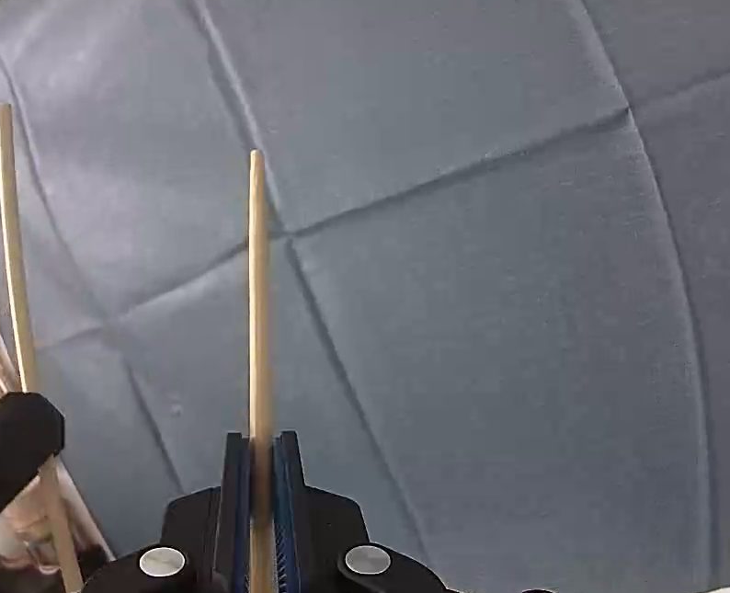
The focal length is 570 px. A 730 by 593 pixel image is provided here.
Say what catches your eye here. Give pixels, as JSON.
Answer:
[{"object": "tan chopstick", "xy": [256, 297]}]

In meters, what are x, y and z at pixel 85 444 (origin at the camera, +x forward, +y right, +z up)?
(0.494, -0.271, -0.148)

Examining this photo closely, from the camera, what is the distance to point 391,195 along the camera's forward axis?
0.305m

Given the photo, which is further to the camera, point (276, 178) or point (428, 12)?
point (276, 178)

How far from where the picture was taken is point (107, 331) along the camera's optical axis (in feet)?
1.401

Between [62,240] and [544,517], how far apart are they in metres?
0.422

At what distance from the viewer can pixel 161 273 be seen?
38.3cm

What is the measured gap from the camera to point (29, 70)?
0.381 meters

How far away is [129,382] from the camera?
434mm

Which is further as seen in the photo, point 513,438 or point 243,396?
point 243,396

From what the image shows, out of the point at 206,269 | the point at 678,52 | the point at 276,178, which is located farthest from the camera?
the point at 206,269

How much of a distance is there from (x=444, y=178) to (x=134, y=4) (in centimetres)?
24.2

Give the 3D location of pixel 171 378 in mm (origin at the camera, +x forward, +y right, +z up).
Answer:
(411, -147, -63)

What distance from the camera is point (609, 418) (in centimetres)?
29.2

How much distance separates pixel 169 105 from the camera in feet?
1.119

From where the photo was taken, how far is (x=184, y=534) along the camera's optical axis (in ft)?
0.275

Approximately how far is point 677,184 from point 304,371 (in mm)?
249

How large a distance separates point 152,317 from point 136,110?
0.505 feet
